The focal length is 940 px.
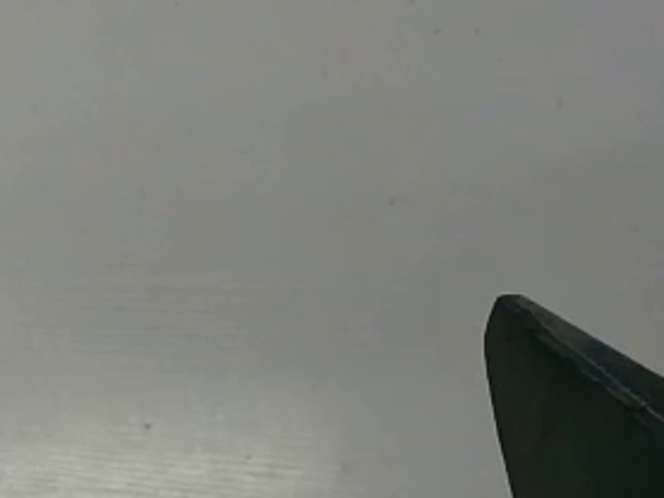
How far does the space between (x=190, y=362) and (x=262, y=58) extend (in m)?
0.170

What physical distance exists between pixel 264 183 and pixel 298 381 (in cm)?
10.5

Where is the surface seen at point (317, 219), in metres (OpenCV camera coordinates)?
(-0.008, -0.015, 0.472)

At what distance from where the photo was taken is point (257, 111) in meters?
0.498

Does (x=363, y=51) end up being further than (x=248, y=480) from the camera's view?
Yes

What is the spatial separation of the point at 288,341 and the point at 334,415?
4.2cm

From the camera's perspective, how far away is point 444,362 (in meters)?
0.438

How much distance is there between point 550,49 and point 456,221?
0.103 meters

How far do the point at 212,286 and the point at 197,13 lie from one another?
164 mm

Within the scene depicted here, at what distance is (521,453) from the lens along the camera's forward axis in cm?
13.6

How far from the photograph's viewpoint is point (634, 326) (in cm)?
42.9

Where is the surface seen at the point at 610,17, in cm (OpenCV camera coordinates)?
(13.9, -11.7, 48.0)

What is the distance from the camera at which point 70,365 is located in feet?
1.541

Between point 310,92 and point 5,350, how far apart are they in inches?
8.22

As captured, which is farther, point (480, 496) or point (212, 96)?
point (212, 96)

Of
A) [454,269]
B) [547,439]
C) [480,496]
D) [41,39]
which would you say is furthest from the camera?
[41,39]

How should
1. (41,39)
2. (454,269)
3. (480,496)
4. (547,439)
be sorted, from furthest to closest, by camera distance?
(41,39)
(454,269)
(480,496)
(547,439)

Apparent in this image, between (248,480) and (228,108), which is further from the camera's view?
(228,108)

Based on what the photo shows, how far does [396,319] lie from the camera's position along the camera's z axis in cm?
44.9

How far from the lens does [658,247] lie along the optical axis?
438 mm

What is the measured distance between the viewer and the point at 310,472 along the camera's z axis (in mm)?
432

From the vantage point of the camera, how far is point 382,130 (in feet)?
1.580

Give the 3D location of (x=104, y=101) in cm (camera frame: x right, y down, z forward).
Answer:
(-12.8, -8.3, 51.8)
